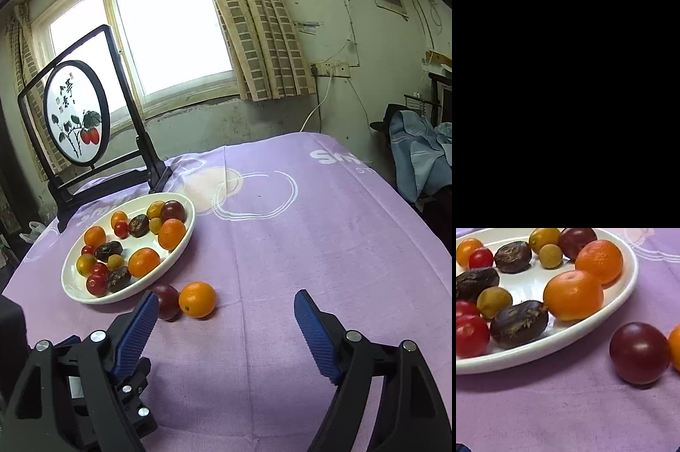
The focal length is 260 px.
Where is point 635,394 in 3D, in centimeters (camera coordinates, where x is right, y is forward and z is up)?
(4.3, 15.8, -3.4)

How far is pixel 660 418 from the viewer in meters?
0.144

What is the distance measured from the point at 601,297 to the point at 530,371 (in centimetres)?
7.3

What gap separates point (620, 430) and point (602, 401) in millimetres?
23

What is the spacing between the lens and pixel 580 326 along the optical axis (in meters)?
0.150

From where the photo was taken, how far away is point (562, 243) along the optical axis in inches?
10.32

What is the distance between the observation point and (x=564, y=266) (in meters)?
0.272

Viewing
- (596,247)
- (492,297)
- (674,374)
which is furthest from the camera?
(596,247)

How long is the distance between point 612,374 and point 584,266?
0.101m

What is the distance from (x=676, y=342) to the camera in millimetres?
156

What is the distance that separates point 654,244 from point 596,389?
0.225 metres

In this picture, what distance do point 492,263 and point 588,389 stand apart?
7.29 inches

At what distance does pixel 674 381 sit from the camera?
0.163 meters

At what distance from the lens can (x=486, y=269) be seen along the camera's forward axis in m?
0.206

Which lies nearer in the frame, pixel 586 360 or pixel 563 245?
pixel 586 360

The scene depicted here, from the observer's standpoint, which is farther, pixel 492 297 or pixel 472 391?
pixel 492 297

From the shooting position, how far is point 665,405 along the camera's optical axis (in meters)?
0.150

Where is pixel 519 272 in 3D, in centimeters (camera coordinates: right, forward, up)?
(-5.2, 27.1, 7.4)

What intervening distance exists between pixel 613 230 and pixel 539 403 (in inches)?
10.64

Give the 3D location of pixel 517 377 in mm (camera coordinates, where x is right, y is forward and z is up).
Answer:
(-35, 173, -25)

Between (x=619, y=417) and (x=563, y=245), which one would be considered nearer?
(x=619, y=417)

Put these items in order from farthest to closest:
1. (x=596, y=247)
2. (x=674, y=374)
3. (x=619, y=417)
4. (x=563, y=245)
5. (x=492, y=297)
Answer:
(x=563, y=245)
(x=596, y=247)
(x=492, y=297)
(x=674, y=374)
(x=619, y=417)

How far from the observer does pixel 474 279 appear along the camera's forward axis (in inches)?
7.83
